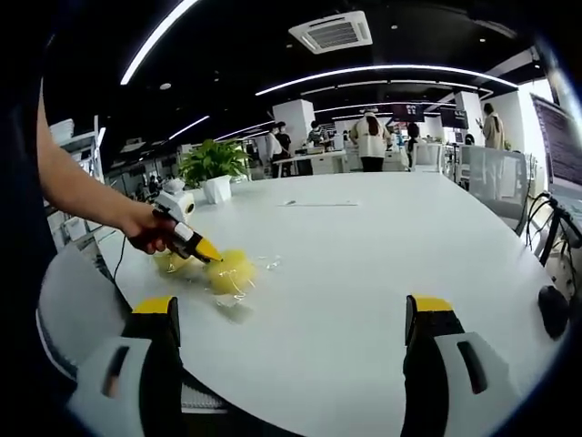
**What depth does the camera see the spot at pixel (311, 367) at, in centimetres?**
I'd say 14.5 centimetres.

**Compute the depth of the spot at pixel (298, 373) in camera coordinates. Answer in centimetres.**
Roughly 13.9 centimetres.

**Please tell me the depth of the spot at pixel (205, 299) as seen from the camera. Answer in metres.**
Its depth is about 0.265 metres.

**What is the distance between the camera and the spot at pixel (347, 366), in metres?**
Estimated at 0.137 metres.

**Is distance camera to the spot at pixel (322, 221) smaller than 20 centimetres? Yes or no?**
No.

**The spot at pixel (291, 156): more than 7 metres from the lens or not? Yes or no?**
No.

